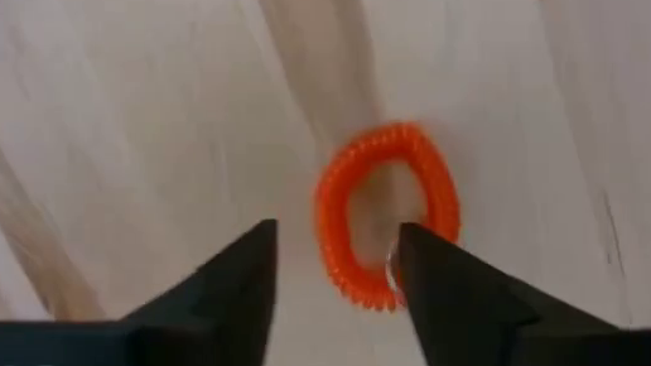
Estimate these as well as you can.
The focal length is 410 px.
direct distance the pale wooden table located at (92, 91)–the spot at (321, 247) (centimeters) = 7.3
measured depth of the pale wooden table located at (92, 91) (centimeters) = 10.2
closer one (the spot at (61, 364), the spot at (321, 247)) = spot at (61, 364)
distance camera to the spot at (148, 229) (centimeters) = 11.0
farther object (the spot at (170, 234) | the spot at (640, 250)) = spot at (640, 250)
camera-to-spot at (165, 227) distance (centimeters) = 11.0
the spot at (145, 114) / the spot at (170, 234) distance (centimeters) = 3.3
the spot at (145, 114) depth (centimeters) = 10.4
